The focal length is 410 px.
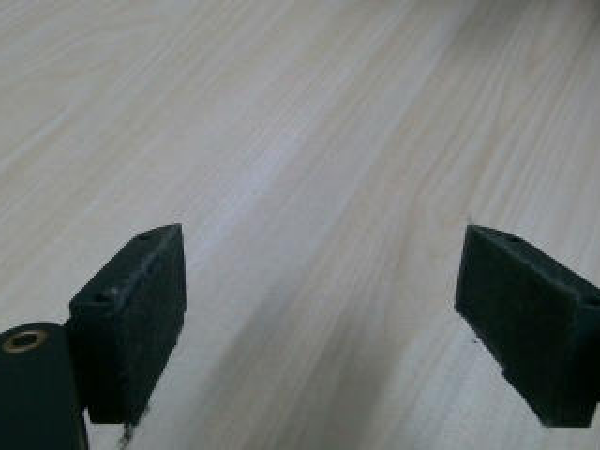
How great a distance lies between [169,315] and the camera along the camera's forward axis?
0.091 metres

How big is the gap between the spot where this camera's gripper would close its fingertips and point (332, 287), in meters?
0.031

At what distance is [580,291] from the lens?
68 mm

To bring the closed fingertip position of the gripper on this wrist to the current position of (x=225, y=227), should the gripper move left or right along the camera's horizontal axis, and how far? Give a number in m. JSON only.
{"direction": "left", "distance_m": 0.033}

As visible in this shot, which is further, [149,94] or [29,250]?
[149,94]

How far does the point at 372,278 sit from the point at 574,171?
10.2 cm

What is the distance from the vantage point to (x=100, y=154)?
0.531ft

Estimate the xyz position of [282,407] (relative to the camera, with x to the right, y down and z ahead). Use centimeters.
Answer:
(-0.5, 5.5, 12.3)

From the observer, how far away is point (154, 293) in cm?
8.2

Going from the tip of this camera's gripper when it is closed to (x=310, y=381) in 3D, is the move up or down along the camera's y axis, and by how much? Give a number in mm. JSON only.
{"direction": "down", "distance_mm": 41}

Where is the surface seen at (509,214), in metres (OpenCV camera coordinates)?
(0.081, -0.004, 0.159)

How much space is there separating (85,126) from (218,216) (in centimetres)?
7.3

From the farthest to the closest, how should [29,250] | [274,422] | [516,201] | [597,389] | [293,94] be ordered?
[293,94], [516,201], [29,250], [274,422], [597,389]

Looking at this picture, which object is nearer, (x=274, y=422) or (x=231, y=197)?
(x=274, y=422)

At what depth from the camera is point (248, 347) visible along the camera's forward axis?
130 millimetres

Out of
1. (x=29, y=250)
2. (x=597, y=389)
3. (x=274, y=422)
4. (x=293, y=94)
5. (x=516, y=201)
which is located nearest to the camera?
(x=597, y=389)

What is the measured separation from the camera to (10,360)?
6.0 centimetres

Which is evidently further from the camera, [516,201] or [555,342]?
[516,201]

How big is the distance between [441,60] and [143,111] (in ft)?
0.464

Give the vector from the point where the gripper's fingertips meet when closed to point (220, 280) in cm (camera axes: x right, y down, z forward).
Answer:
(-3.4, 1.2, 2.6)

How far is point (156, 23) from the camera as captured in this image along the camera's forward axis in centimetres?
20.1

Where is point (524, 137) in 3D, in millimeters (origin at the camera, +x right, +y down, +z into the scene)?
(97, -38, 178)

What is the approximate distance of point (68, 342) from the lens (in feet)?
0.214

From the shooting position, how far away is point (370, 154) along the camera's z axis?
169 mm

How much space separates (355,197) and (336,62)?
0.248ft

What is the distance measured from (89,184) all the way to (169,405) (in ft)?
0.292
